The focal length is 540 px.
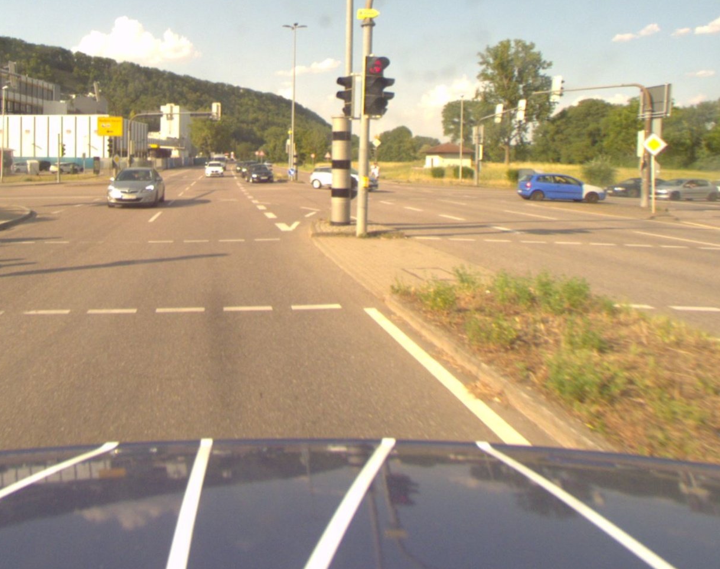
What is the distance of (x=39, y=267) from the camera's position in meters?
7.97

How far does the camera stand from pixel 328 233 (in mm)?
11570

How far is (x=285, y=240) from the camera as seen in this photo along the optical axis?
1138cm

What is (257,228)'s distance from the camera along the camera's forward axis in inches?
525

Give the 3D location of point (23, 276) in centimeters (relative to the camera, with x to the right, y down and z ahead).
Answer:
(-503, 2, 729)

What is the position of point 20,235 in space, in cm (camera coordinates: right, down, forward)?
(-787, -92, 1113)

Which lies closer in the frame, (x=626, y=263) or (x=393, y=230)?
(x=626, y=263)

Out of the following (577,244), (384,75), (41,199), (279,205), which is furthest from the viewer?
(41,199)

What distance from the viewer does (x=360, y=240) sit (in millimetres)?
10814

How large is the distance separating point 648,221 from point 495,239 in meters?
10.1

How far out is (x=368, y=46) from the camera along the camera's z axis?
1003 cm

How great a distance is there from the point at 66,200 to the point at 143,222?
1095 centimetres

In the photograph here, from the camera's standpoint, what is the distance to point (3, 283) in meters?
6.84

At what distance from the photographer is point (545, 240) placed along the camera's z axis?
44.7 ft

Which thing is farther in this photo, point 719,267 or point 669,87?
point 669,87

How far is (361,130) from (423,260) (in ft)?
9.02

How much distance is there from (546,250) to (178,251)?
23.4 ft

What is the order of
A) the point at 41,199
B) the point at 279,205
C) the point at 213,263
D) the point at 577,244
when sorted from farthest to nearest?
1. the point at 41,199
2. the point at 279,205
3. the point at 577,244
4. the point at 213,263

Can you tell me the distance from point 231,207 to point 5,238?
9.24m

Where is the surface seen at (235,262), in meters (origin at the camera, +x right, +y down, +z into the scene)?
(-2.10, -0.32, 8.97)

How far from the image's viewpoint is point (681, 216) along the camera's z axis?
24719 mm

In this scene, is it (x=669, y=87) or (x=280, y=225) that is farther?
(x=669, y=87)

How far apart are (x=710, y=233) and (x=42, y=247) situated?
702 inches
